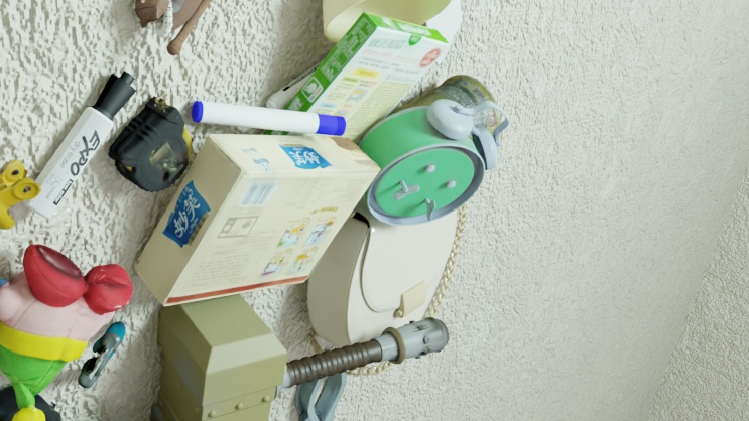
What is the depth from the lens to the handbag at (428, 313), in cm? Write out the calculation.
Opposite edges: (310, 346), (467, 216)
Real size across the view ~ 23.8 cm
Apparent size = sqrt((467 - 310)**2 + (346 - 216)**2) = 204 px
Focal length ~ 930 px
Depth = focal length * real size / apparent size = 930 * 23.8 / 204 = 108.5 cm
